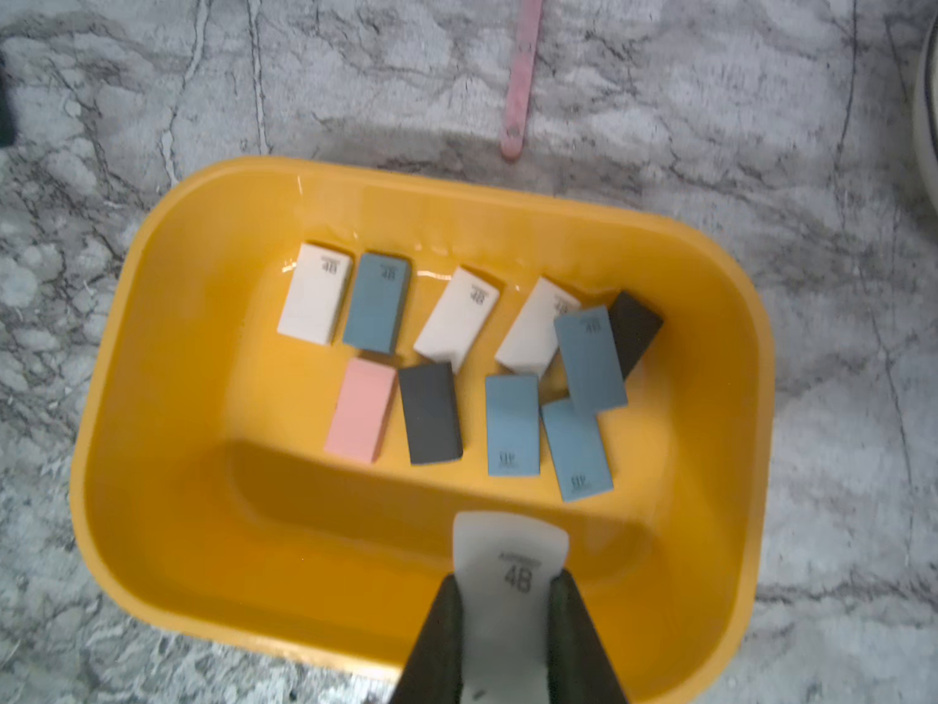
1. i wonder if the dark eraser @ (425, 381) is wider than 0.05 metres
Answer yes or no.
no
2. What's the span of the white eraser @ (454, 324) along its longest direction in meters?
approximately 0.044 metres
3. How wide does the hand have to open to take the white eraser @ (454, 324) in meters?
approximately 0.025 metres
